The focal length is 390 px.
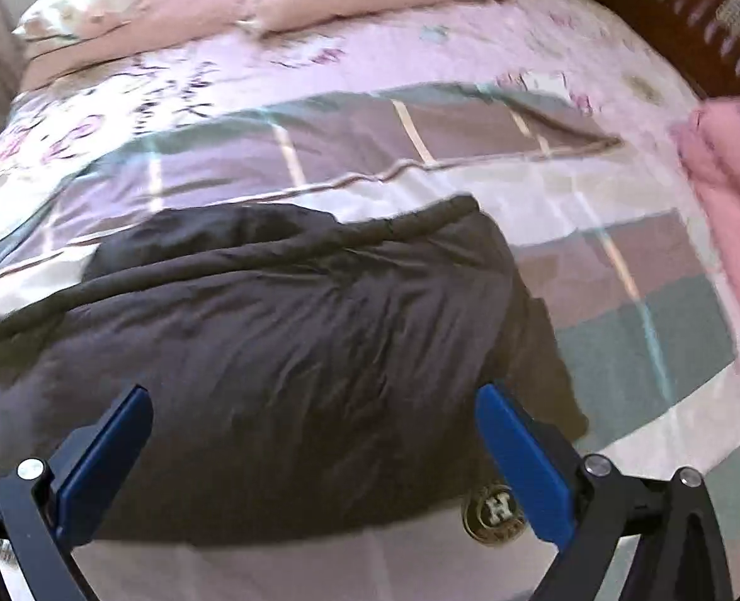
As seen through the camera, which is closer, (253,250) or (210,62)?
(253,250)

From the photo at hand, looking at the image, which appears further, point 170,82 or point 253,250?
point 170,82

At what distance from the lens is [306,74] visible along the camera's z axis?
615 millimetres

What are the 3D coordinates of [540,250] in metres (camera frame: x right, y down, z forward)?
(0.210, -0.058, 0.441)

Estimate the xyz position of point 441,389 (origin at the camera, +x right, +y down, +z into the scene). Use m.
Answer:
(0.051, 0.062, 0.264)

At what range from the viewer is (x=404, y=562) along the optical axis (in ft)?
1.033

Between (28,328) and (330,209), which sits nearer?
(28,328)

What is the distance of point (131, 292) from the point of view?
28.7 centimetres

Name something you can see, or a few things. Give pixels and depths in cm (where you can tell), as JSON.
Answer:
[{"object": "dark headboard", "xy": [701, 3]}, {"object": "round logo badge", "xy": [492, 513], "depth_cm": 33.6}]

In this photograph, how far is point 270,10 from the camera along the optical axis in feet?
2.148

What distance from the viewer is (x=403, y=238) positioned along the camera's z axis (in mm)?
312

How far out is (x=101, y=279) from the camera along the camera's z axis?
292 mm

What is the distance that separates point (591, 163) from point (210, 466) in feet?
2.049

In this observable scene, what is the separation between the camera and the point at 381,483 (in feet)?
0.851

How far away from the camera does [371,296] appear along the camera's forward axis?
290 mm

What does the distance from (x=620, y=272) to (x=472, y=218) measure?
0.267m

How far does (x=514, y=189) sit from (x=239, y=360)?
1.348 ft

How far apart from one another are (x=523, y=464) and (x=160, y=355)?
26.4 centimetres
